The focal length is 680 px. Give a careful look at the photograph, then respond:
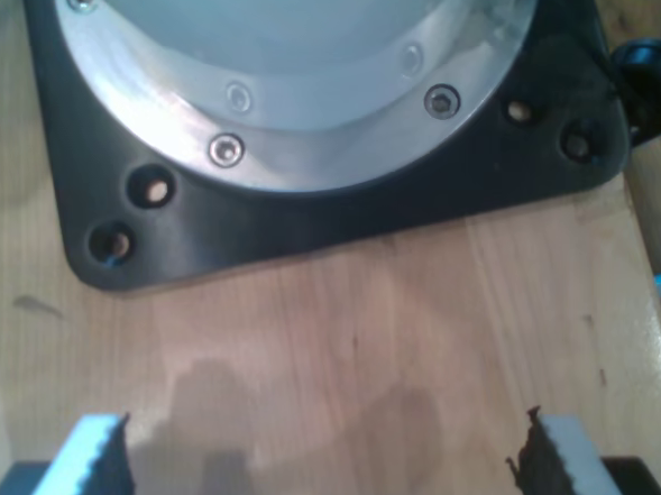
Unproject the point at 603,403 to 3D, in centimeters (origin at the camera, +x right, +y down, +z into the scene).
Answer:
(6.6, 3.8, 16.7)

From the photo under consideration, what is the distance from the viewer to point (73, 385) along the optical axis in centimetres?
17.6

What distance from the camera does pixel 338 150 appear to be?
0.154 meters

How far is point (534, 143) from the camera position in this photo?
16.7 centimetres

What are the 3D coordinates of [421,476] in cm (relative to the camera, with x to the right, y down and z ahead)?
(2.2, 5.6, 16.8)

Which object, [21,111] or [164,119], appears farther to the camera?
[21,111]

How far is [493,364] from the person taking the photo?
169 millimetres

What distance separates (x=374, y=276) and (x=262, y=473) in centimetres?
5.6

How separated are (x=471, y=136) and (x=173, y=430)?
10.3 cm

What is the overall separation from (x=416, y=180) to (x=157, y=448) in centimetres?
9.2

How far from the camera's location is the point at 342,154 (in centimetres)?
15.6

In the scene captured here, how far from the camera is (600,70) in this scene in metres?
0.166

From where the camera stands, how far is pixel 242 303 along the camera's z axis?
175 millimetres

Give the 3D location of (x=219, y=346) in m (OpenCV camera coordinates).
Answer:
(-0.028, 0.025, 0.174)

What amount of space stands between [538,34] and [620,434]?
98 mm

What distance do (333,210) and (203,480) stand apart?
0.075 meters

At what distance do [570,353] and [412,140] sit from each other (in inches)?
2.57

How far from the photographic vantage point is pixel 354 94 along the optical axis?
120mm

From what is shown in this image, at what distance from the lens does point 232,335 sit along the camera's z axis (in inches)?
6.86
